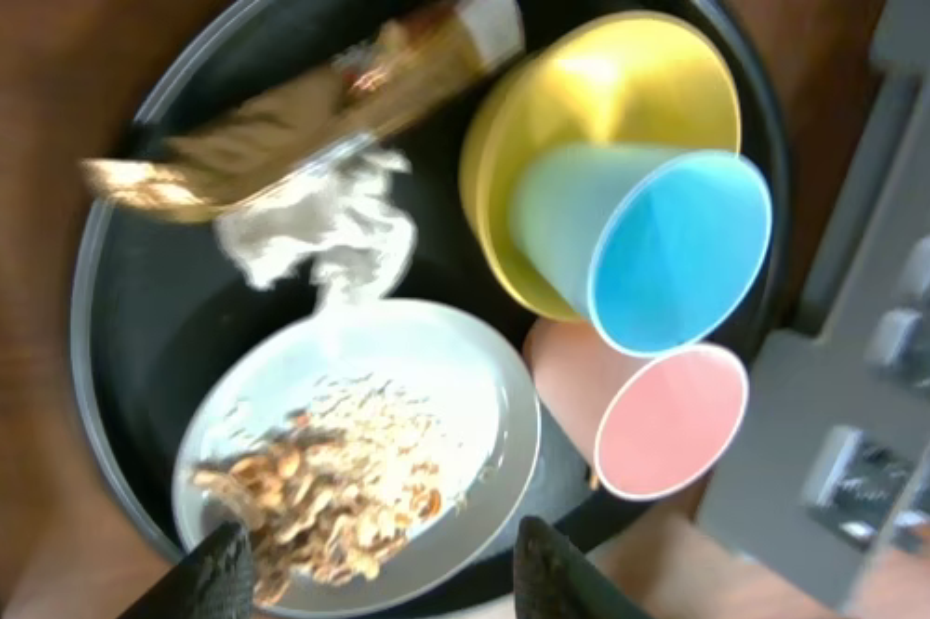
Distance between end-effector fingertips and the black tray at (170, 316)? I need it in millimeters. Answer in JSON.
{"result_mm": 191}
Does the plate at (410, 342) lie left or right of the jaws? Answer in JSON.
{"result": "right"}
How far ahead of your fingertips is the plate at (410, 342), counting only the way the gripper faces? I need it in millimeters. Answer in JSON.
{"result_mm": 189}
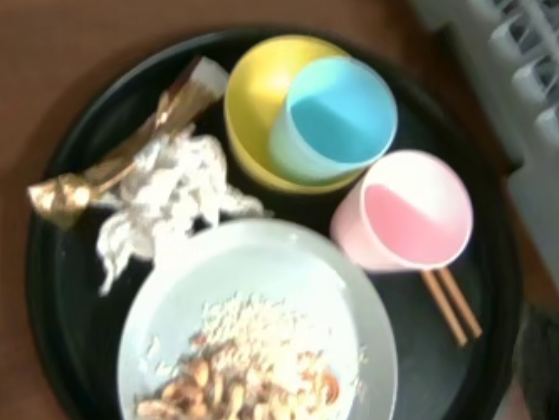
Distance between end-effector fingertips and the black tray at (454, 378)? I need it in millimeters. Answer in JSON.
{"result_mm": 364}
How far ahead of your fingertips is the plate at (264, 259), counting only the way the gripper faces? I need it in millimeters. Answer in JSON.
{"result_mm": 244}
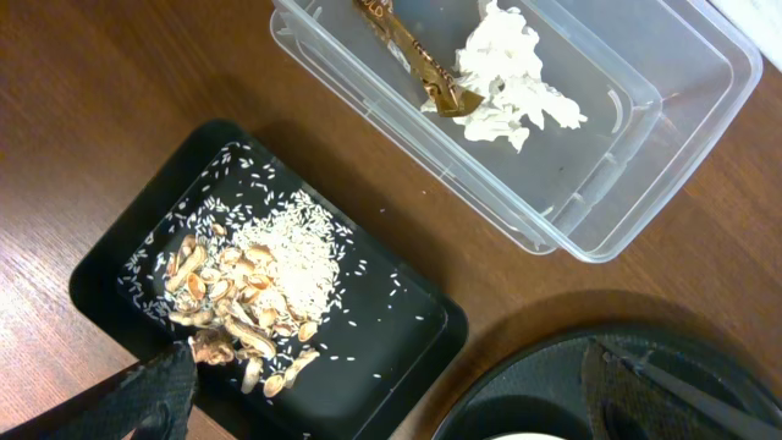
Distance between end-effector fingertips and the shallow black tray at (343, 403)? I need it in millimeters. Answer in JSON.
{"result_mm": 280}
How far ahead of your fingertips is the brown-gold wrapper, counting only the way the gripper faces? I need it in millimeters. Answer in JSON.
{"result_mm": 251}
